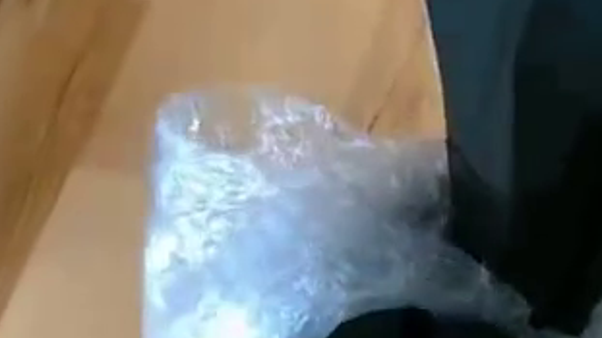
[INFO] the spot at (80, 217) camera depth: 0.211 m
[INFO] further back: the spot at (41, 60) or the spot at (513, 282): the spot at (41, 60)
[INFO] shallower of the spot at (289, 215) and the spot at (84, 169): the spot at (289, 215)
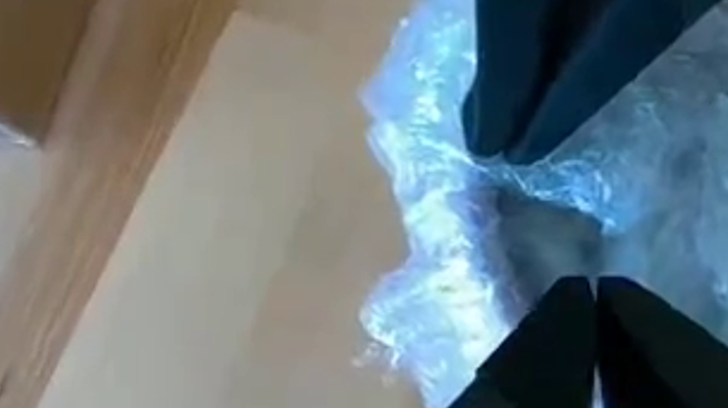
[INFO] the spot at (624, 304) camera depth: 0.090 m
[INFO] further back: the spot at (342, 344) or the spot at (590, 323): the spot at (342, 344)
